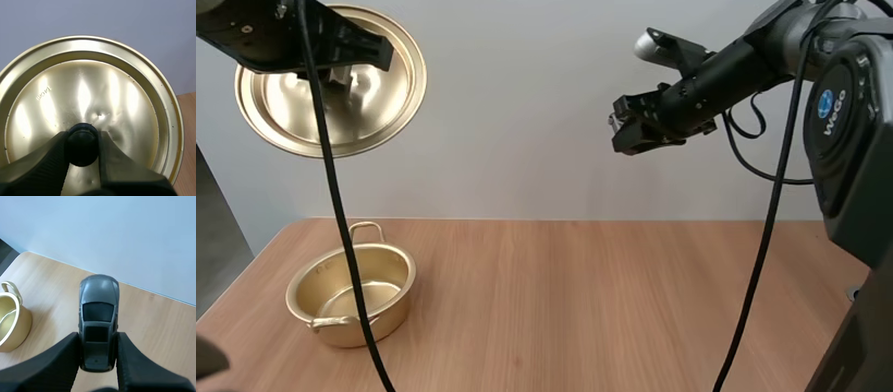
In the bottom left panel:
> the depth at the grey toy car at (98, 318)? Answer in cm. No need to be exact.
~10cm
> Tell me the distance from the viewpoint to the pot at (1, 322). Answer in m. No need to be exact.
~0.45m
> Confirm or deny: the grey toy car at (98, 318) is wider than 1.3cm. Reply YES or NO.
YES
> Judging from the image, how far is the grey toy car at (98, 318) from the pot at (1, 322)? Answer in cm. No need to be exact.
~49cm
